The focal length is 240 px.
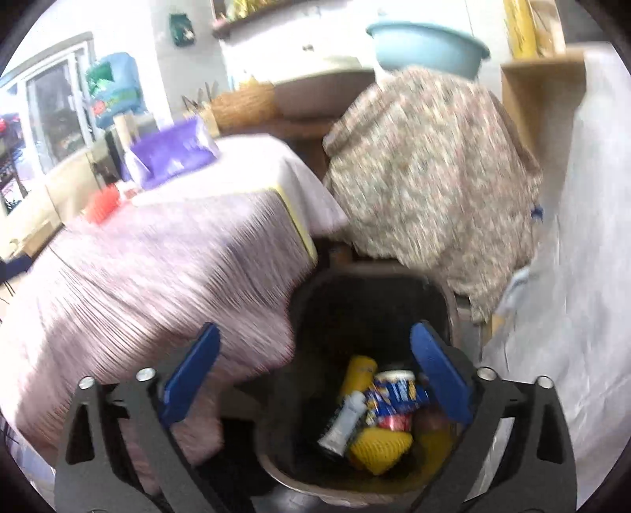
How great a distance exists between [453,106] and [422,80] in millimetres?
85

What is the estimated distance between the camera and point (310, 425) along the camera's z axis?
31.7cm

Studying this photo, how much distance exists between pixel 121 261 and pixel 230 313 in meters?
0.141

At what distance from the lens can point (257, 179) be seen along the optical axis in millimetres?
248

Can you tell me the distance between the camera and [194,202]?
0.810 ft

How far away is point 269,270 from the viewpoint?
0.205 metres

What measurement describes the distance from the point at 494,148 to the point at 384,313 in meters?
0.427

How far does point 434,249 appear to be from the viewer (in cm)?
55.8

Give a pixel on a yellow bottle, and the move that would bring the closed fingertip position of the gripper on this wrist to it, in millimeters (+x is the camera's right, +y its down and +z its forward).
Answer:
(357, 373), offset (83, 202, 315)

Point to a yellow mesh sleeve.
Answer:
(381, 448)

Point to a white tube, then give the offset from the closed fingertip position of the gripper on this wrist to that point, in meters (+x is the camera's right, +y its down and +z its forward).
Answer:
(343, 424), offset (0.045, 0.243, 0.198)

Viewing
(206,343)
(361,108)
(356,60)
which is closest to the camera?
(206,343)

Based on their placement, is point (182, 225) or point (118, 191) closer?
point (182, 225)

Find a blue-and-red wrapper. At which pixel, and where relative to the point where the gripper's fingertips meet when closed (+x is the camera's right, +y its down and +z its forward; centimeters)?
(394, 399), offset (14.0, 22.1, 23.3)

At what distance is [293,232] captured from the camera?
238mm

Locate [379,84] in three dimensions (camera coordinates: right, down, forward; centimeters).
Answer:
(14.5, -38.5, 43.6)

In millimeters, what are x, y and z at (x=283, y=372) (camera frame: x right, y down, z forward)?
(-38, 138, 261)

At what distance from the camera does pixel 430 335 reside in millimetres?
94

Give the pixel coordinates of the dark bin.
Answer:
(375, 284)

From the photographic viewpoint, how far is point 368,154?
0.522 meters

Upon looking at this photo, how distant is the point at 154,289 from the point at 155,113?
1176 mm

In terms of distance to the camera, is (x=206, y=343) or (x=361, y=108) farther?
(x=361, y=108)
